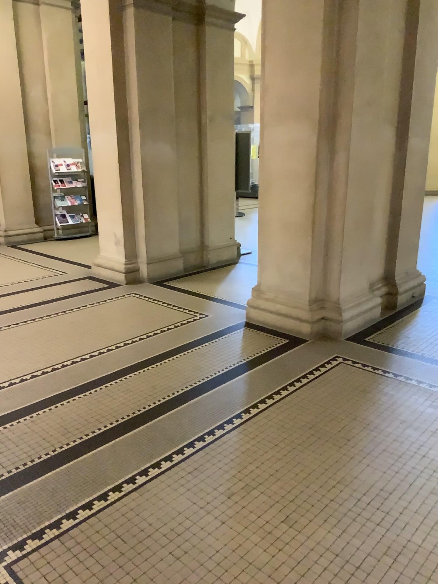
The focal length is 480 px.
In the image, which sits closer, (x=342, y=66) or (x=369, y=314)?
(x=342, y=66)

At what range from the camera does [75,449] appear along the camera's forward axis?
8.44 ft

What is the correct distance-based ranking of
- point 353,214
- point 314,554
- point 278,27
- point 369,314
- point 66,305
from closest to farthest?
point 314,554
point 278,27
point 353,214
point 369,314
point 66,305

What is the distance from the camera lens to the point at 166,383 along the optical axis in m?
3.34

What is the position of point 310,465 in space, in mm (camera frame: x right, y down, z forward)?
(463, 903, 2436)

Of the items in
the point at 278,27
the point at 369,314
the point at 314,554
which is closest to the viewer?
the point at 314,554

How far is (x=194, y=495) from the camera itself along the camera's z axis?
7.32 feet

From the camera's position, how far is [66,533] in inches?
79.0

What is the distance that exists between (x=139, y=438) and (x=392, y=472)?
133 cm

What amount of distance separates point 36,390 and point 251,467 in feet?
5.25

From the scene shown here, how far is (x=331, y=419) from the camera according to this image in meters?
2.85

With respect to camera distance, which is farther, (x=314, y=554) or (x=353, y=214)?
(x=353, y=214)

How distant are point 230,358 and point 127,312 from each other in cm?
145

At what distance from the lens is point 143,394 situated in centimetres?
318

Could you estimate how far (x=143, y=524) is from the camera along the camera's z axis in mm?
2049

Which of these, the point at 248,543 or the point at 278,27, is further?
the point at 278,27

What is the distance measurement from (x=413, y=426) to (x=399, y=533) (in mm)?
861

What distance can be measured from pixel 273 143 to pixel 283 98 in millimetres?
373

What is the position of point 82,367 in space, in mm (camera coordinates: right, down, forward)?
(-1002, 603, 3576)

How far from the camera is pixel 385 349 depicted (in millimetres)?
3871

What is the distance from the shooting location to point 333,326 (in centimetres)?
414

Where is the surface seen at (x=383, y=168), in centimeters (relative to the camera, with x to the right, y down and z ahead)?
(143, -101, 420)

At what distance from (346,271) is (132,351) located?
194 cm
